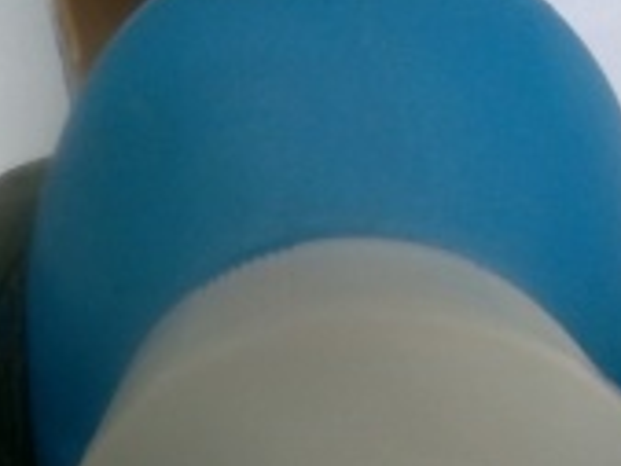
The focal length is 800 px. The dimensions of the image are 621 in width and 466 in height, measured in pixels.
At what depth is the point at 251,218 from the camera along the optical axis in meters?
0.07

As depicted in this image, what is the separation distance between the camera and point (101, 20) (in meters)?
0.32

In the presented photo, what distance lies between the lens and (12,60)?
43.9 centimetres

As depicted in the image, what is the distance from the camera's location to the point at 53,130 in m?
0.45

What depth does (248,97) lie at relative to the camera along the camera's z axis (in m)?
0.08

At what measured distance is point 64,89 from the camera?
1.457 feet

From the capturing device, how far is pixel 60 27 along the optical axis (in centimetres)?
27.5

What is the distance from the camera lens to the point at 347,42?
8.0cm
